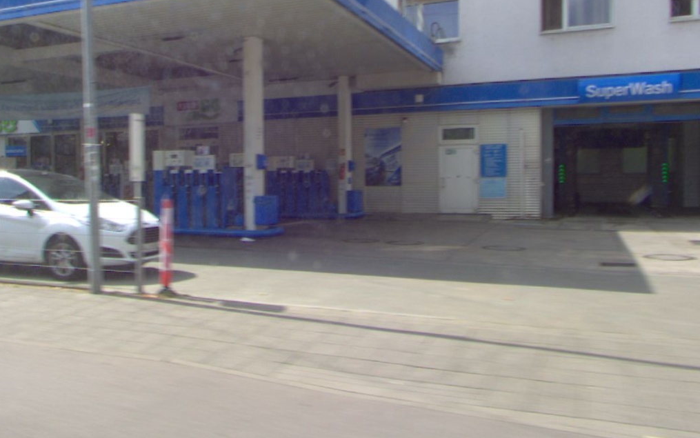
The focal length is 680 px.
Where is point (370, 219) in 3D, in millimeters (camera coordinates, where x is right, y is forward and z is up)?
(559, 20597, 15)

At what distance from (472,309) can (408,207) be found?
14.2m

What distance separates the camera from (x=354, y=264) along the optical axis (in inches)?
441

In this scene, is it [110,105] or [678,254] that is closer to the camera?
[678,254]

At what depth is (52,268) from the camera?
27.4 feet

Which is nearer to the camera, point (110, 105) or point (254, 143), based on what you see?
point (254, 143)

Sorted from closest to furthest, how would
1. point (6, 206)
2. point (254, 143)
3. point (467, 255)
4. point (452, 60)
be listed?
point (6, 206) < point (467, 255) < point (254, 143) < point (452, 60)

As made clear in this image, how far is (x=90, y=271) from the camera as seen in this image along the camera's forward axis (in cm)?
947

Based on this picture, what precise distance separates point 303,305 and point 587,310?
117 inches

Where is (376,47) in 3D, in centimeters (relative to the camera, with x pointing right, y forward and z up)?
(63, 1646, 399)

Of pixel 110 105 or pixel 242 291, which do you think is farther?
pixel 110 105

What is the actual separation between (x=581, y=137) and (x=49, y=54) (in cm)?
1950

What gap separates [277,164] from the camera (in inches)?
855

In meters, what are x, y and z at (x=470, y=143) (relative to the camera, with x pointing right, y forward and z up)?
(3.54, 20.76, 2.21)

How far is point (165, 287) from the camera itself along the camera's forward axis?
764 cm

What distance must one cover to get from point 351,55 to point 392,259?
717 cm

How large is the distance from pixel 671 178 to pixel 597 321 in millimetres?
23704

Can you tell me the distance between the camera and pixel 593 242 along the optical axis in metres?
15.1

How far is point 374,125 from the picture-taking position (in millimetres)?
21593

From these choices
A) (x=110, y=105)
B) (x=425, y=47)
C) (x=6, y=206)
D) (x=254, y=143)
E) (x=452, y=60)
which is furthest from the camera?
(x=452, y=60)

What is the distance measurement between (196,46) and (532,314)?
37.1ft

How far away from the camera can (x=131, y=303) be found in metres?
7.24

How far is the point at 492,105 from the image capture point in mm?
20284
